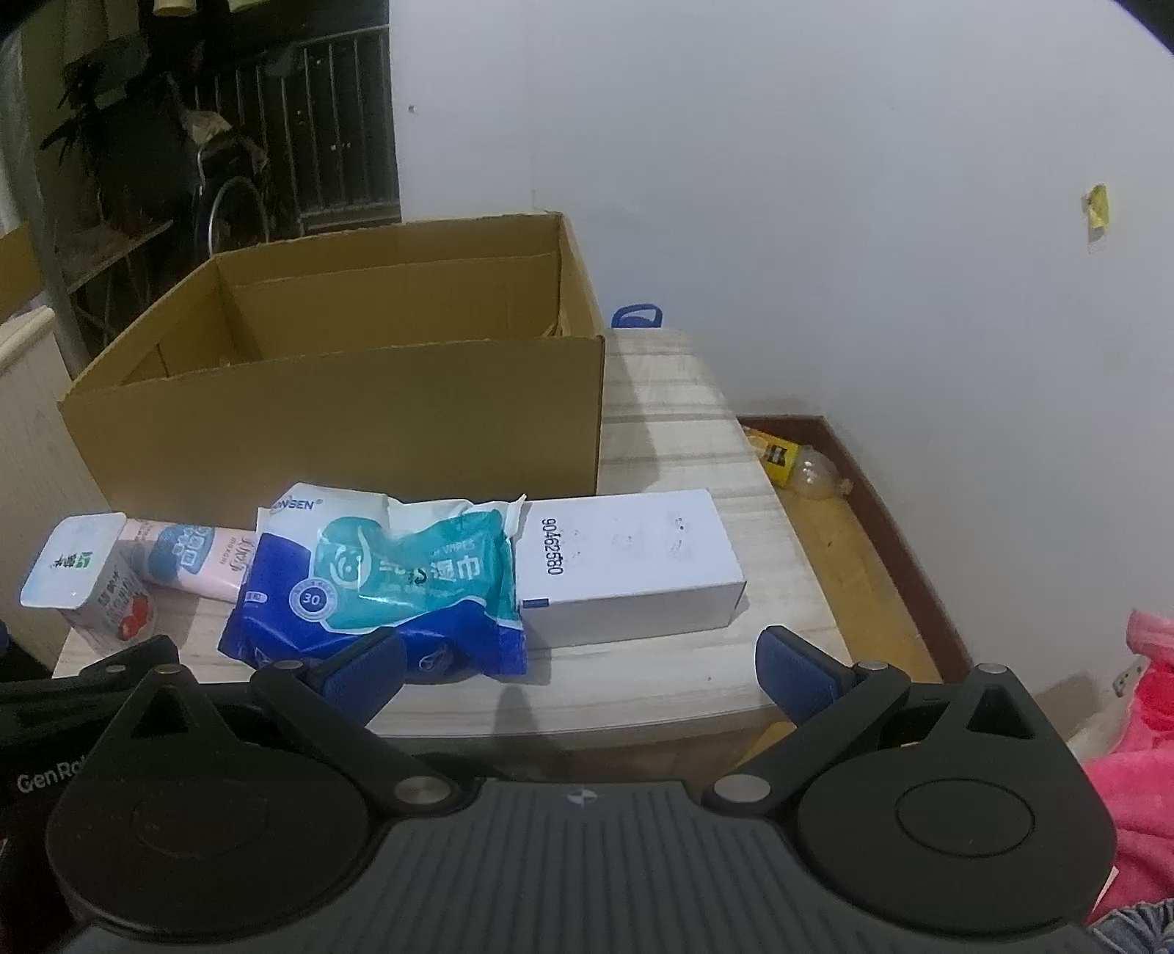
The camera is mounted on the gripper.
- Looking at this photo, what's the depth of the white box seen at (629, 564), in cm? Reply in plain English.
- Estimated at 23.1 centimeters.
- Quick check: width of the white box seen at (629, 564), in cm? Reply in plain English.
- That'd be about 6.7 centimeters.
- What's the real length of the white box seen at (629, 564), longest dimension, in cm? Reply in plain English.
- Best guess, 9.5 centimeters.
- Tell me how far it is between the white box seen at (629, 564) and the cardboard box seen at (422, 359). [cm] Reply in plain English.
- Looks like 12.1 centimeters.
